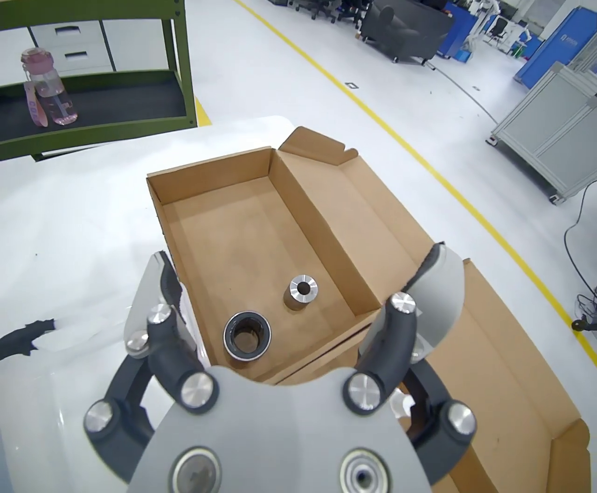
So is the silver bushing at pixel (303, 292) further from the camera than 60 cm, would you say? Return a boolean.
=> False
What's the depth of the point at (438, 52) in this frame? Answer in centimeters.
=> About 351 cm
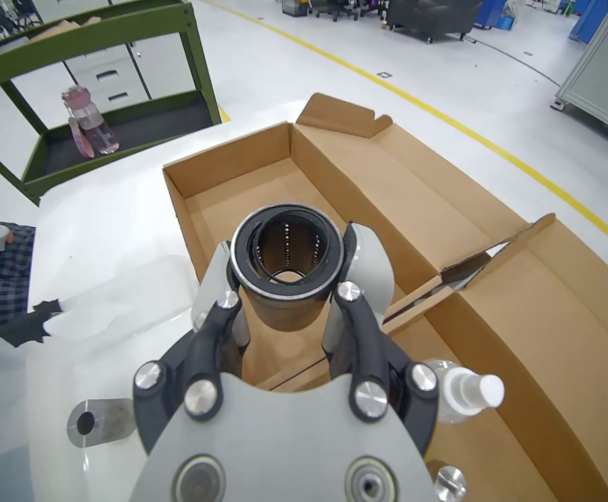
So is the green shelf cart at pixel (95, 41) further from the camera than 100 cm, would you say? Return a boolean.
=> False
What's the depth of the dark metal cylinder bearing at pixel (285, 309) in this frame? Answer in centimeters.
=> About 10 cm
